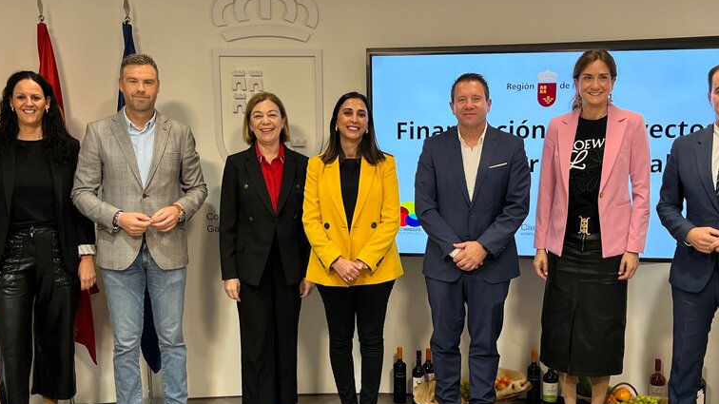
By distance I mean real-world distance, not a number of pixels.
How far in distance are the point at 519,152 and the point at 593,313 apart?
819 mm

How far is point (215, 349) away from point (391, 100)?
1.84 m

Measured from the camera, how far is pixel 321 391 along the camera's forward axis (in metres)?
3.92

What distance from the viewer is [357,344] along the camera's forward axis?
391 centimetres

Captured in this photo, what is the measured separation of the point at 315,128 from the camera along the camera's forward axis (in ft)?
12.4

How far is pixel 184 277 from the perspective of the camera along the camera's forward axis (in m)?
3.29

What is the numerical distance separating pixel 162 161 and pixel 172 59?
882 millimetres

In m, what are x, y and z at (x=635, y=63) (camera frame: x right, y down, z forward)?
(1.45, -0.73, 3.33)

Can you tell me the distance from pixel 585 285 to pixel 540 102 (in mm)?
1092

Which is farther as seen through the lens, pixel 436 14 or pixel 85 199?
pixel 436 14

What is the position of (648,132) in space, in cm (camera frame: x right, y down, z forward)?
(155, -37, 339)

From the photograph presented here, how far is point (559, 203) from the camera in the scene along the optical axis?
9.53 feet

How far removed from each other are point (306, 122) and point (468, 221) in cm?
127

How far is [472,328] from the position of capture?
121 inches

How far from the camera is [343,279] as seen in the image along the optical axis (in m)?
2.96

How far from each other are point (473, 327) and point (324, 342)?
1185mm

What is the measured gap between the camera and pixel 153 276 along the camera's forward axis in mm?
3213

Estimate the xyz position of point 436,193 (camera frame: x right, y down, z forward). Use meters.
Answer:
(0.37, -0.04, 3.08)

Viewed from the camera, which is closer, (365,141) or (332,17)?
(365,141)

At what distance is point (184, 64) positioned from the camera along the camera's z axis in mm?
3766

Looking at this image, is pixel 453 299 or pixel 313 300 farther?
pixel 313 300
